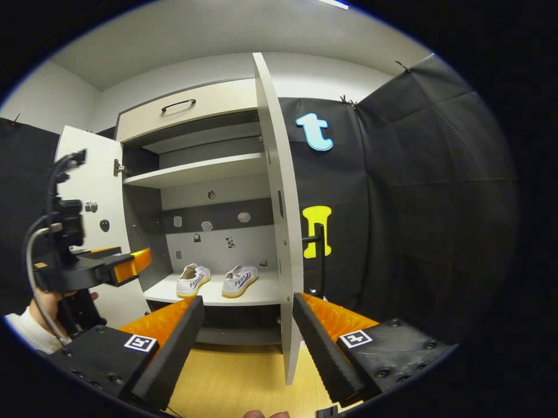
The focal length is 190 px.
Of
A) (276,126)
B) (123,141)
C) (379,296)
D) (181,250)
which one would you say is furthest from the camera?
(379,296)

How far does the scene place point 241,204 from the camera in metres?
0.721

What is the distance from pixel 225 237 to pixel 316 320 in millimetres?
668

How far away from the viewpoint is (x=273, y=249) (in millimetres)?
731

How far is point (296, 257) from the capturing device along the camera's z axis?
0.210 metres

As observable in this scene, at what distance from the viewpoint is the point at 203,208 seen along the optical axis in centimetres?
70.7

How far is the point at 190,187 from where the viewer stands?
702mm

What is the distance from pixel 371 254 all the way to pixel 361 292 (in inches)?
12.31

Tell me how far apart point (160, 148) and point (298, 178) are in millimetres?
692

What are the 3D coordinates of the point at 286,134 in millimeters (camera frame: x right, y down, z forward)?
(12, -102, 211)

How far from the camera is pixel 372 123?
3.000ft

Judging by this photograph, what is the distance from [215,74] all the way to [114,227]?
1405mm

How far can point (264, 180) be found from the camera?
72.6 centimetres

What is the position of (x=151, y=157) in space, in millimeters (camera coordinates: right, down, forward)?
(-509, -249, 607)

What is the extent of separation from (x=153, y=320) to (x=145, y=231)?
24.12 inches

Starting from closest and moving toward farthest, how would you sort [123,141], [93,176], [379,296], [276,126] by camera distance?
[276,126] → [93,176] → [123,141] → [379,296]

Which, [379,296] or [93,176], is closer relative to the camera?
[93,176]

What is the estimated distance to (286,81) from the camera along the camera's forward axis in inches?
40.42

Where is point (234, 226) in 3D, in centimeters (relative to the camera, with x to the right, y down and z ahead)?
(-17.5, 7.7, 71.9)

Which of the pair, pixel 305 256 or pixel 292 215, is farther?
pixel 305 256

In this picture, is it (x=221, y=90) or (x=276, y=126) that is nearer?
(x=276, y=126)

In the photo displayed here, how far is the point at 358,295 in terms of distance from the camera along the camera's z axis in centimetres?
103.4

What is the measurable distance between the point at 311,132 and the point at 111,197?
3.317 ft
